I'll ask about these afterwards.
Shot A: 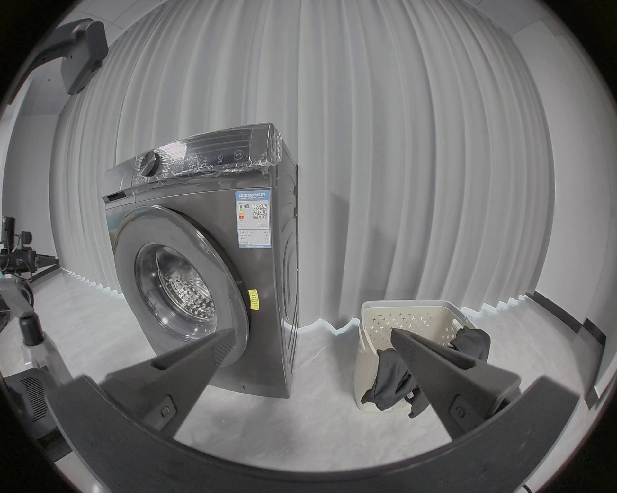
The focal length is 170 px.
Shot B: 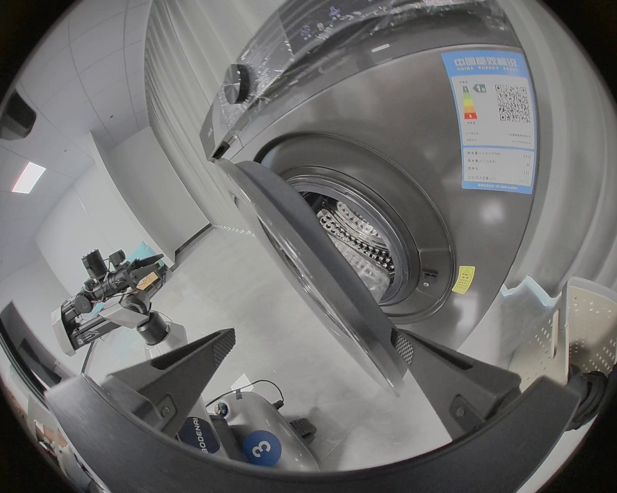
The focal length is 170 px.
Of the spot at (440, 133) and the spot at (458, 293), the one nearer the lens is the spot at (440, 133).
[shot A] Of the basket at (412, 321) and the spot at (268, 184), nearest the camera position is the spot at (268, 184).
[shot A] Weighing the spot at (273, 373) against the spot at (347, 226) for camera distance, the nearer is the spot at (273, 373).
